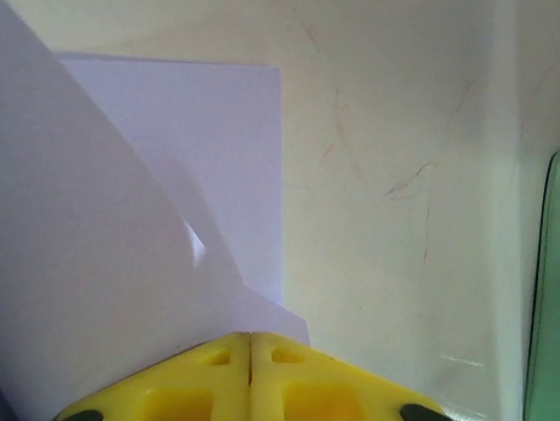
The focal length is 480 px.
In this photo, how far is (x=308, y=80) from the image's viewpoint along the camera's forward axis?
11.0 cm

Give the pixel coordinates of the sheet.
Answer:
[36,193]

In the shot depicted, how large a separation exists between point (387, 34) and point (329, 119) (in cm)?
4.0

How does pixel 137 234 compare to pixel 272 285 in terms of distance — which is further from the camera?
pixel 272 285

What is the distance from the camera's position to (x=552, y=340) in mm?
381

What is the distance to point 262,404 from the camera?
0.066 meters

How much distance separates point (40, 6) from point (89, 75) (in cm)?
1.1

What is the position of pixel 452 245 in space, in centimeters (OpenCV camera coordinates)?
(7.4, 1.5, 21.2)

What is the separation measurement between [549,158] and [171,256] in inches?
14.94

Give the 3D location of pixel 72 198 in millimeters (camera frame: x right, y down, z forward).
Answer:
(-30, -2, 66)

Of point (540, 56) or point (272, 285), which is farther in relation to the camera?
point (540, 56)

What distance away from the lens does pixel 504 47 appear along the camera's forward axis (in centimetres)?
24.5

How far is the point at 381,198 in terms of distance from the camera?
0.488 feet

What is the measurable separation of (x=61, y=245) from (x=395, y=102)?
0.114 metres

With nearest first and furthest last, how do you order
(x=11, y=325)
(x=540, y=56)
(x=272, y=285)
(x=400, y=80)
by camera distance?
(x=11, y=325) < (x=272, y=285) < (x=400, y=80) < (x=540, y=56)

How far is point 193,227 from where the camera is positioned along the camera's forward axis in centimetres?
8.7

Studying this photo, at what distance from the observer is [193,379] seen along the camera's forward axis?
0.073 meters

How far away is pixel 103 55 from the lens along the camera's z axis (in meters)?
0.067
